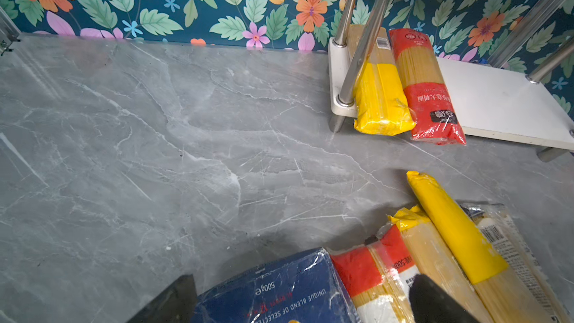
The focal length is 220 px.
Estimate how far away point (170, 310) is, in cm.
7.4
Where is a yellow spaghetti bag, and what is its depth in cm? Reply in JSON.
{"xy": [384, 118], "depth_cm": 31.6}
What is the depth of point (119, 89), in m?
0.383
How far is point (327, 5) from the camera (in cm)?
49.7
